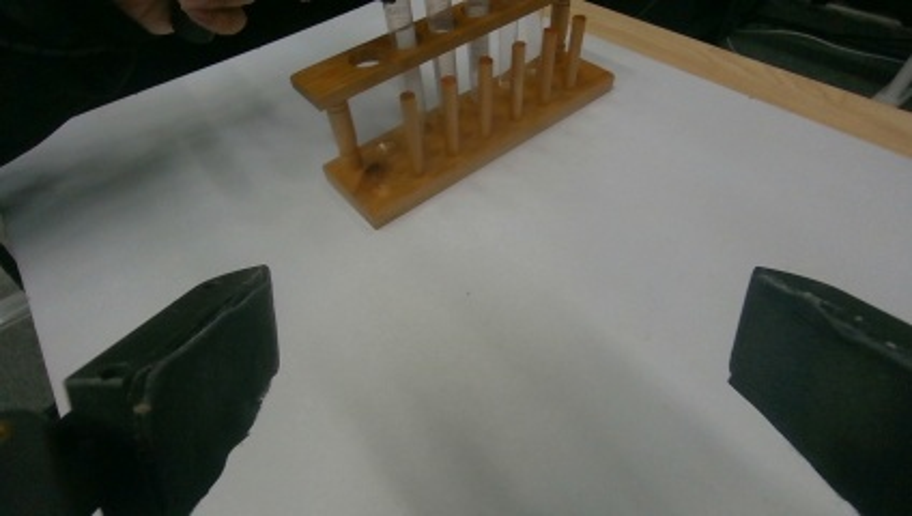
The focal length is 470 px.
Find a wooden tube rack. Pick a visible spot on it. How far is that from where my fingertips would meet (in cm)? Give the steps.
Where the fingertips would meet: at (492, 285), depth ≈ 11.2 cm
Wooden tube rack: at (388, 175), depth ≈ 32.0 cm
Forward = object depth - fingertip depth = 32.0 - 11.2 = 20.8 cm
Right of the fingertips ≈ -5.5 cm
Down from the fingertips ≈ -6.3 cm
Total distance = √(forward² + right² + down²) = √(20.8² + (-5.5)² + (-6.3)²) = 22.4 cm
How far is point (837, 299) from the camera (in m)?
0.071
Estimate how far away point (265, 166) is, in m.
0.358
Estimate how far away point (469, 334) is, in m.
0.254
